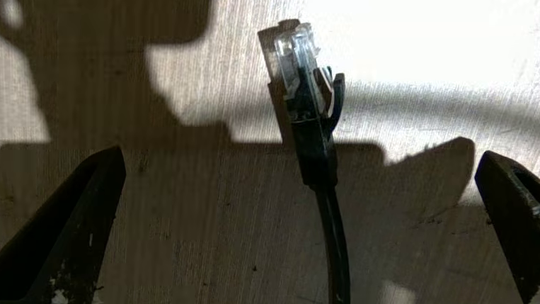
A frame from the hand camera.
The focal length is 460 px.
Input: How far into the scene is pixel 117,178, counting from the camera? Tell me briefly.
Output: Pixel 117,178 has a depth from the camera of 11.7 cm.
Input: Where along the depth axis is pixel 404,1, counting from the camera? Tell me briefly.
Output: Looking through the camera, pixel 404,1 is about 12.8 cm away.
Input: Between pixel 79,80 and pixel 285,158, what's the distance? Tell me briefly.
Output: The distance separating pixel 79,80 and pixel 285,158 is roughly 6.5 cm.
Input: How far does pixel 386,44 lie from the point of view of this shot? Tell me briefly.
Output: The camera is separated from pixel 386,44 by 13.2 cm.
